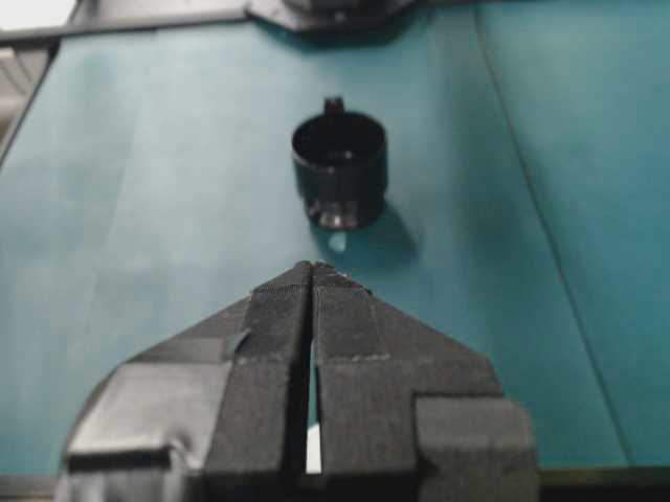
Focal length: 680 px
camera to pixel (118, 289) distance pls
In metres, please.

Roughly 0.488m.

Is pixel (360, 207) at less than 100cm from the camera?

Yes.

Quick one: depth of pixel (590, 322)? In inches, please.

Roughly 17.0in.

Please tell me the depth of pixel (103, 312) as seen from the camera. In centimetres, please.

Roughly 47.5cm.

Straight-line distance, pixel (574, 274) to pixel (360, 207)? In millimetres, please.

Roughly 154mm.

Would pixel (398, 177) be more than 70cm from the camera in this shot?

No.

